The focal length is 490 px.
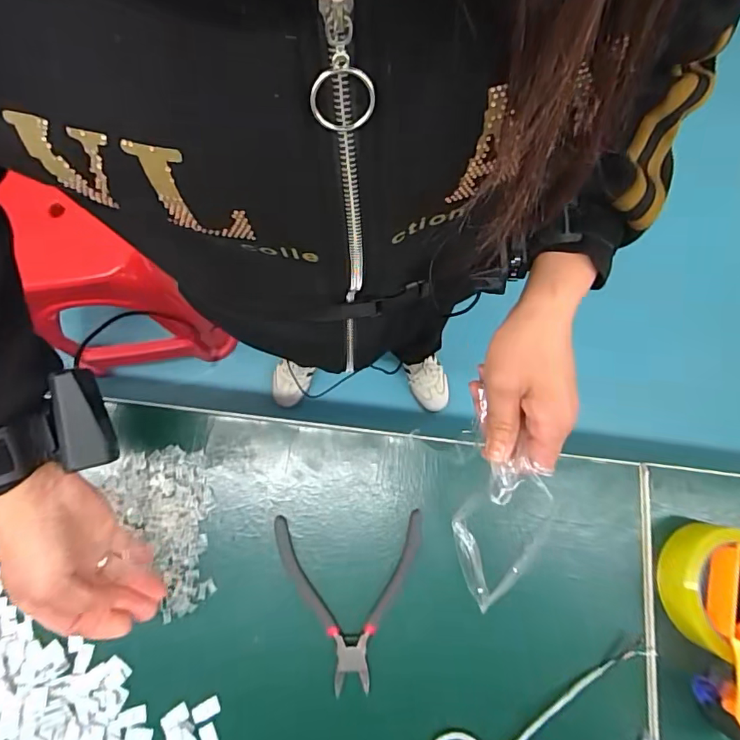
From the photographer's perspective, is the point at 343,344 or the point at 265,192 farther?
the point at 343,344

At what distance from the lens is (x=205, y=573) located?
1.522 feet

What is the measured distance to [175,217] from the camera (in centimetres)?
20.2

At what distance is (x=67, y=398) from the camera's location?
1.124ft

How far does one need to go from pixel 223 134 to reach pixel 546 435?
261 millimetres

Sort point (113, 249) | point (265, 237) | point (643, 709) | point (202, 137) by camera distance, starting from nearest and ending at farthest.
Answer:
1. point (202, 137)
2. point (265, 237)
3. point (643, 709)
4. point (113, 249)

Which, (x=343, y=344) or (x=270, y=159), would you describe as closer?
(x=270, y=159)

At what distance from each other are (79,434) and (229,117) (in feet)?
0.893

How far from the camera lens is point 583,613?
1.527 ft

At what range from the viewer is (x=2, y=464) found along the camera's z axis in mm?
323

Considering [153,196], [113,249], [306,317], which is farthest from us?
[113,249]

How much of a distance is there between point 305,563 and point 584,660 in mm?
254

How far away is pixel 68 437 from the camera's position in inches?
13.46

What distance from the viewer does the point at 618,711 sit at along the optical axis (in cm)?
45.5

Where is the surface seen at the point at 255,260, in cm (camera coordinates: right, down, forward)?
(-5.7, -5.6, 23.6)

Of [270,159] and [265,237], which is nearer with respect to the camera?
[270,159]

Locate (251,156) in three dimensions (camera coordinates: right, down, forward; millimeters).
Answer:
(-43, -78, 168)

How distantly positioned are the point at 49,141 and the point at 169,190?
4.9 centimetres

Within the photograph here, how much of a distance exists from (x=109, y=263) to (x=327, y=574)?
658mm

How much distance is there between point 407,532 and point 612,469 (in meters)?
0.208

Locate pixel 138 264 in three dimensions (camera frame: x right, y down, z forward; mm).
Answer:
(-421, -197, 866)

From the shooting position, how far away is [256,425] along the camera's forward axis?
0.489m

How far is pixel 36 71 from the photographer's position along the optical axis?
0.157 metres
